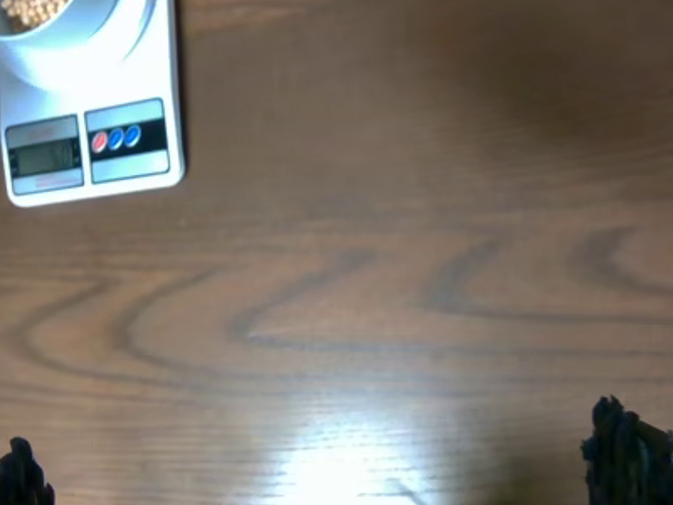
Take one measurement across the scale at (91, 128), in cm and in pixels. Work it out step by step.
Real span ~ 13.3 cm
Edges: (63, 10), (74, 199)
Span in the image = sqrt((74 - 63)**2 + (199 - 10)**2) = 189 px
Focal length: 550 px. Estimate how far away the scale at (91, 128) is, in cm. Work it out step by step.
Depth = focal length * real span / span in the image = 550 * 13.3 / 189 = 38.7 cm
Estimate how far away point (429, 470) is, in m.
0.35
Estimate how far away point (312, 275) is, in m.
0.38
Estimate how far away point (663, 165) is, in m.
0.33
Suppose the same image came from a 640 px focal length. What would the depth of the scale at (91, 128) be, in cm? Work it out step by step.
Depth = focal length * real span / span in the image = 640 * 13.3 / 189 = 45.0 cm
